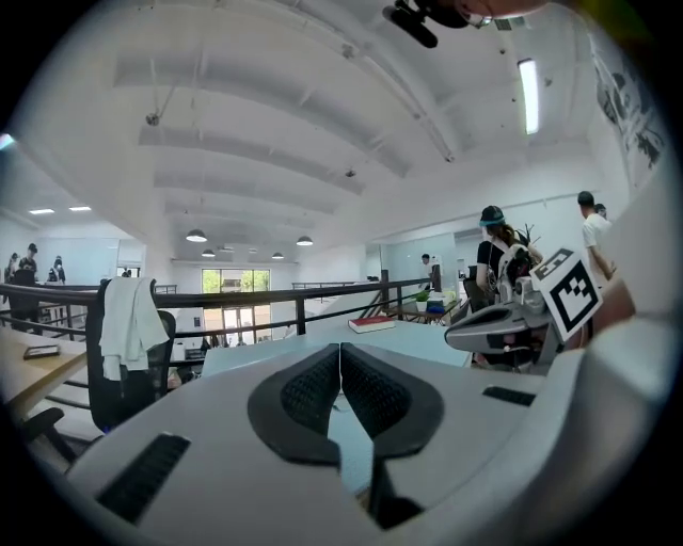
Q: How far apart are pixel (442, 258) and pixel (303, 167) in real space, point to point?
A) 943 centimetres
B) 497 centimetres
A: B) 497 centimetres
Q: Estimate the distance from the camera to pixel (313, 174).
A) 592 centimetres
B) 226 centimetres
C) 366 centimetres
D) 959 centimetres
A: C) 366 centimetres
Q: How far back is pixel (339, 213) relative to pixel (442, 258), as seen by the camera?
A) 78 centimetres
B) 168 centimetres
A: A) 78 centimetres
Q: Pixel (232, 256) — depth?
A) 322 centimetres
B) 541 centimetres
A: B) 541 centimetres
Q: Any idea how far pixel (272, 237) is from pixel (313, 174)?
A) 210 centimetres
B) 923 centimetres
C) 344 centimetres
D) 564 centimetres
A: C) 344 centimetres
Q: How far does pixel (339, 213) sit from pixel (442, 242)?
A) 260 centimetres
B) 370 centimetres
C) 528 centimetres
A: B) 370 centimetres
